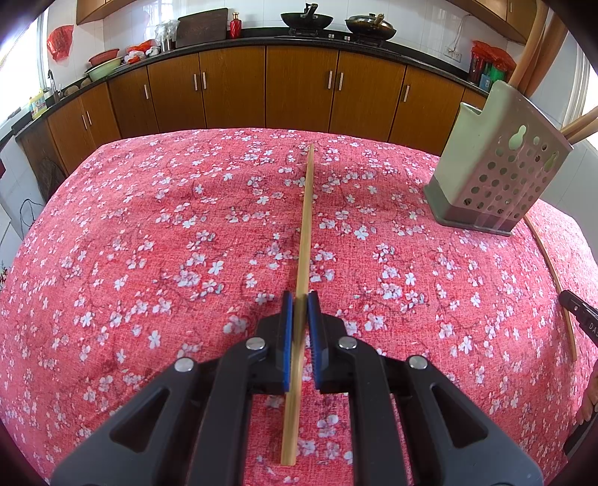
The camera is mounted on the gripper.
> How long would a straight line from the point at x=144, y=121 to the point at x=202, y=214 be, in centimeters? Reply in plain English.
Taking depth into account, the point at x=144, y=121 and the point at x=202, y=214 are 161.6 centimeters apart.
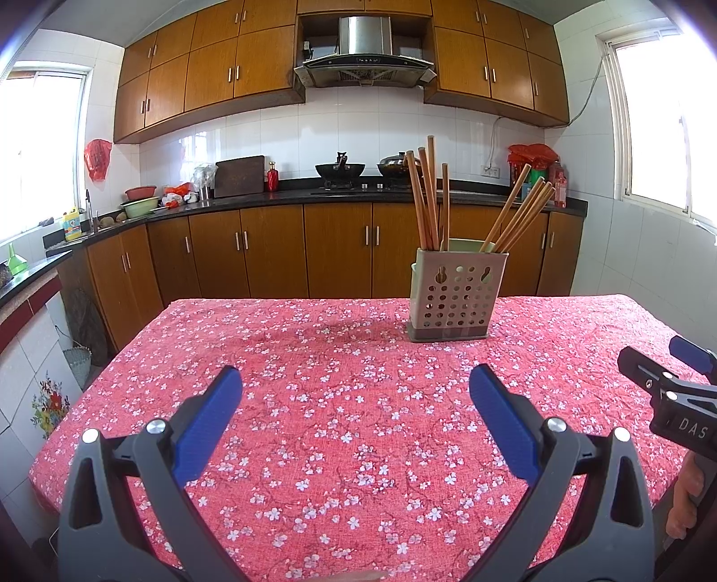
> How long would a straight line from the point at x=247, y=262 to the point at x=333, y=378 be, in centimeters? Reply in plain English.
Taking depth into account, the point at x=247, y=262 and the point at x=333, y=378 are 142.6 centimeters apart.
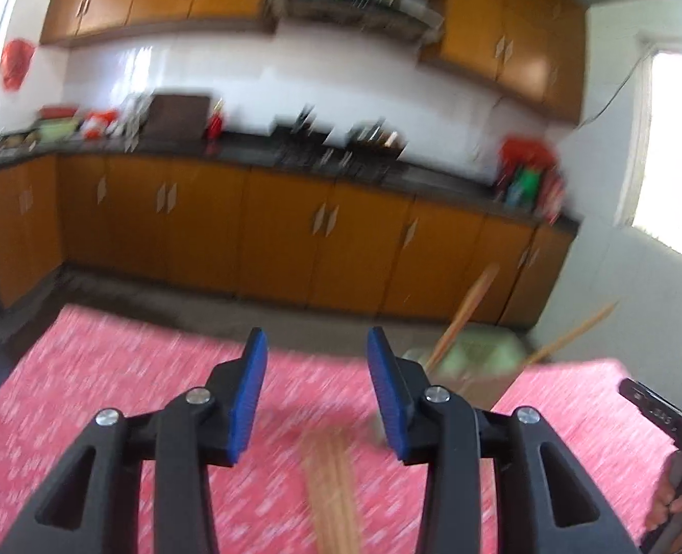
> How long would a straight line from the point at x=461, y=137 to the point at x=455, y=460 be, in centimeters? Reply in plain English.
Taking depth into account, the point at x=461, y=137 and the point at x=455, y=460 are 214.8 centimeters apart.
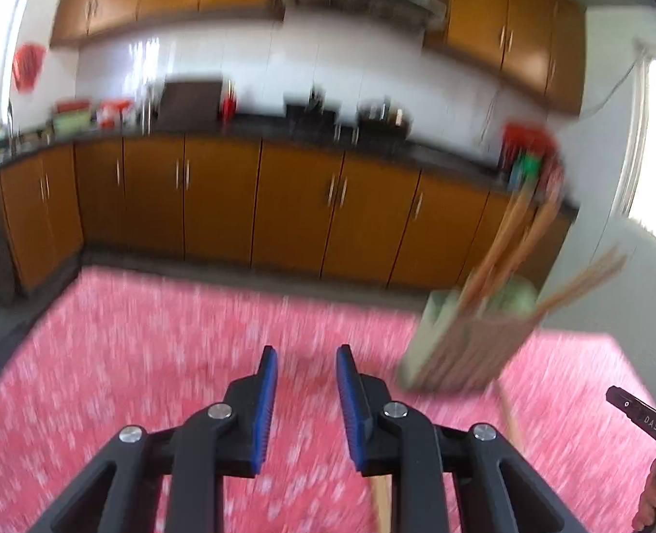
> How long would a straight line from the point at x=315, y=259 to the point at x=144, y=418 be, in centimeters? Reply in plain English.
Taking depth into account, the point at x=315, y=259 and the point at x=144, y=418 are 136.4 centimeters apart.
